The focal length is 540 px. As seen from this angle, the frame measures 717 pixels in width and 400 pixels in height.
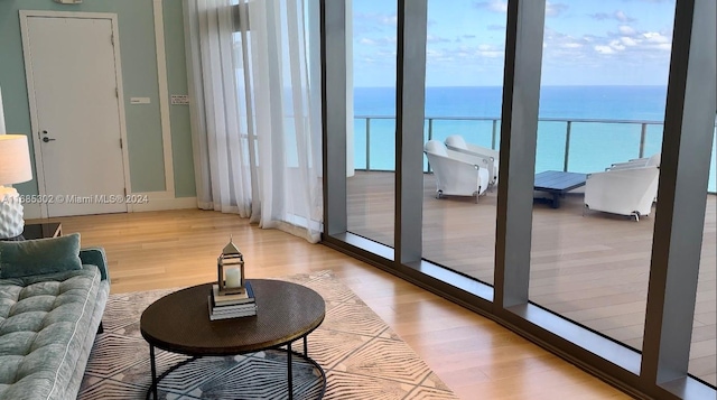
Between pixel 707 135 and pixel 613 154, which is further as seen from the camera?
pixel 613 154

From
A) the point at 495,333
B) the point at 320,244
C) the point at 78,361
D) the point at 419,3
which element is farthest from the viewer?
the point at 320,244

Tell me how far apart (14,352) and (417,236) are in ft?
9.22

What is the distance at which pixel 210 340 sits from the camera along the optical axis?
2088 millimetres

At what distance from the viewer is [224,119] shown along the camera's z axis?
620cm

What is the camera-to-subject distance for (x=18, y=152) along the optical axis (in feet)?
11.1

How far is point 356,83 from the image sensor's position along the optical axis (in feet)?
16.3

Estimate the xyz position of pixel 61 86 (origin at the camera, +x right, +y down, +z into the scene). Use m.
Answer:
(-3.27, -1.24, 5.98)

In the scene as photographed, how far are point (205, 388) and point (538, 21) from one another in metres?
2.59

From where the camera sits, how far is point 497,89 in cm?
347

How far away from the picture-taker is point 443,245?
4281 mm

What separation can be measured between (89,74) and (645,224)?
227 inches

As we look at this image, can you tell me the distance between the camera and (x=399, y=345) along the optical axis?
299 cm

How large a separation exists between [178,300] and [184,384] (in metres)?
0.42

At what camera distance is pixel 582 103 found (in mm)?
3037

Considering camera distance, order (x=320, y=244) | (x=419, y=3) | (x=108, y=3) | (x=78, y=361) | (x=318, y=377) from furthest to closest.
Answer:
(x=108, y=3)
(x=320, y=244)
(x=419, y=3)
(x=318, y=377)
(x=78, y=361)

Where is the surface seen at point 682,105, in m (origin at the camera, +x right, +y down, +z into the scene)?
(1.31, -0.38, 2.20)

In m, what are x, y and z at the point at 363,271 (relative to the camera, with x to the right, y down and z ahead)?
(0.04, 0.56, 4.28)

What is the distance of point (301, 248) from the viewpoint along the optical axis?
4.94m

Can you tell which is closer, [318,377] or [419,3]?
[318,377]

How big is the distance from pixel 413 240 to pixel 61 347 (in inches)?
104

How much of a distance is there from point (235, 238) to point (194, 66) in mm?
2238
